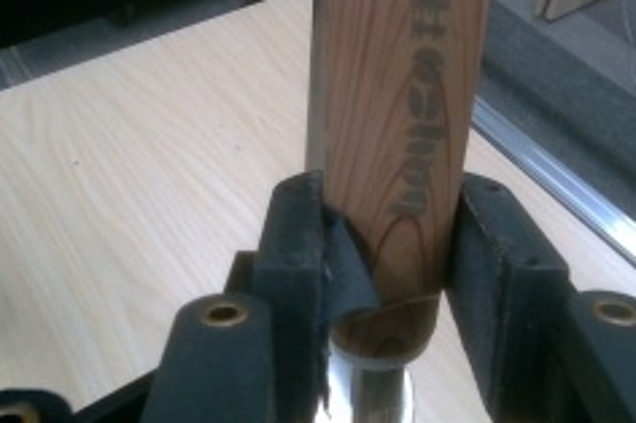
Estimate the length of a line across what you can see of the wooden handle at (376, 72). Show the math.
Real size ≈ 2.2 cm
Edge pixels: (323, 67), (475, 82)
Apparent size = √((475 − 323)² + (82 − 67)²) = 153 px
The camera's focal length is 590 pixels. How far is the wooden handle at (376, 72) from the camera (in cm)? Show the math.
Depth = focal length × real size / apparent size = 590 × 2.2 / 153 = 8.5 cm
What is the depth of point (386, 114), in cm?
8.4
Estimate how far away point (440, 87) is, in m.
0.082
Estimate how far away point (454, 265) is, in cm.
9.6
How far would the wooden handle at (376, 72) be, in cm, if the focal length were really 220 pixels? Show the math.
Depth = focal length × real size / apparent size = 220 × 2.2 / 153 = 3.2 cm
